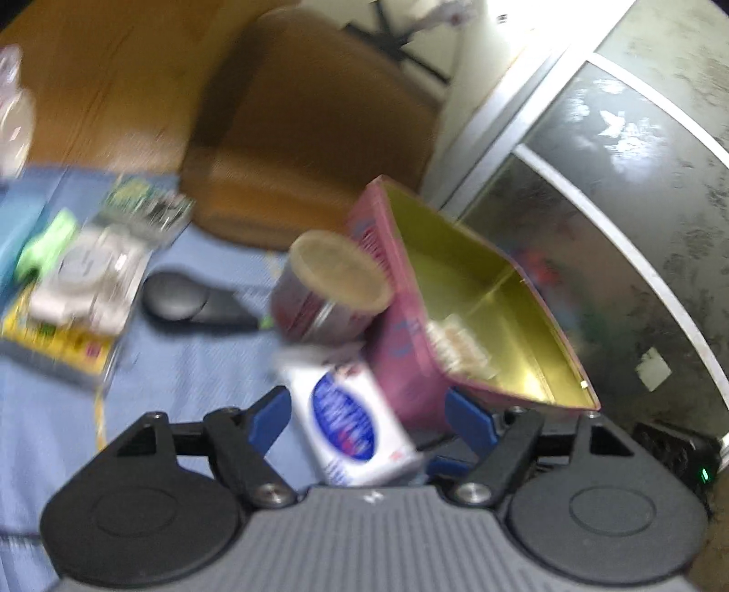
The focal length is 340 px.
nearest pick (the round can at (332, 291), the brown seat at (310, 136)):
the round can
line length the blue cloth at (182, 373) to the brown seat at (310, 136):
13.4 in
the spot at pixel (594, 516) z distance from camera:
1.7 in
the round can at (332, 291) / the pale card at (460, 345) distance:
6.1 in
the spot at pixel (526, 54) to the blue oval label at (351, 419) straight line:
25.9 in
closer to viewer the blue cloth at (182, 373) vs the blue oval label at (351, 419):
the blue cloth
